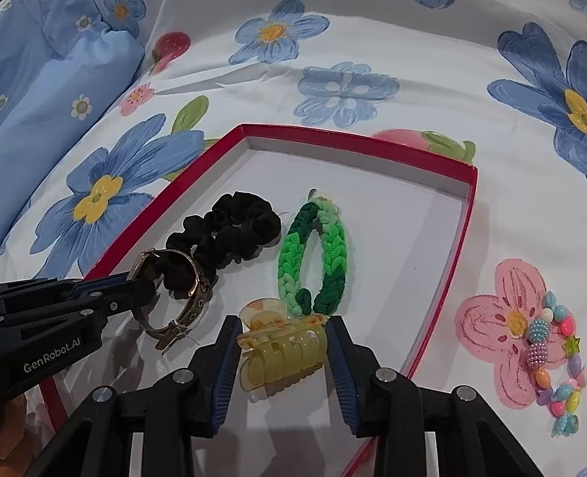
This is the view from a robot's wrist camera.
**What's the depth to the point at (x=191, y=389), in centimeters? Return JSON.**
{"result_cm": 6.7}

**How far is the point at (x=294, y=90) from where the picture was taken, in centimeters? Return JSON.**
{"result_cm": 28.7}

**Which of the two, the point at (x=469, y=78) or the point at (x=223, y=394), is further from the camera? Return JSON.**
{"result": "point at (x=469, y=78)"}

